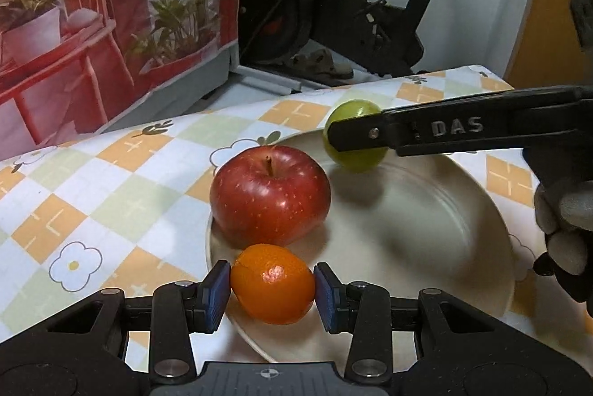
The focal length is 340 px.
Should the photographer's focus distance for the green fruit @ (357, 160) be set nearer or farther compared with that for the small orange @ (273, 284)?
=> farther
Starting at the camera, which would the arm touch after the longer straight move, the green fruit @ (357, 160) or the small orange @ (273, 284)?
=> the green fruit
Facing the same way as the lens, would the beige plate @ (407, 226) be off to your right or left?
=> right
